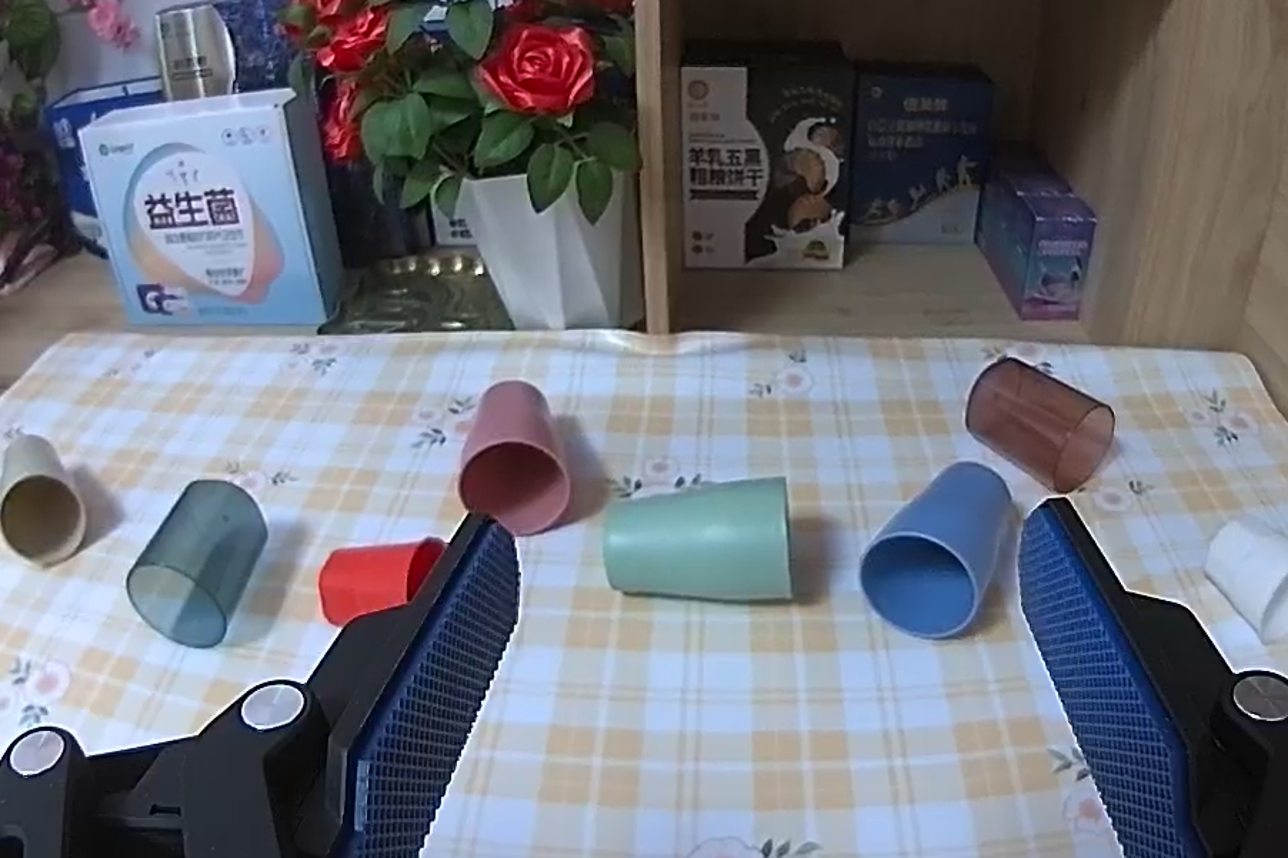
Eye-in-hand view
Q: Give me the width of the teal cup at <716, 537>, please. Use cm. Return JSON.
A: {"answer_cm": 6}
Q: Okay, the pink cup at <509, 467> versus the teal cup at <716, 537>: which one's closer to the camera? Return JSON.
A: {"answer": "teal cup"}
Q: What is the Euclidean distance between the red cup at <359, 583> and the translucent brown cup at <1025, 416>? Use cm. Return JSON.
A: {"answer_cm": 44}
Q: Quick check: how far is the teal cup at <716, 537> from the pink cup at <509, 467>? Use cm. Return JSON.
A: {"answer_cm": 17}
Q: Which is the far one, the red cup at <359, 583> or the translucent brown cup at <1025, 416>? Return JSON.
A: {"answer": "translucent brown cup"}
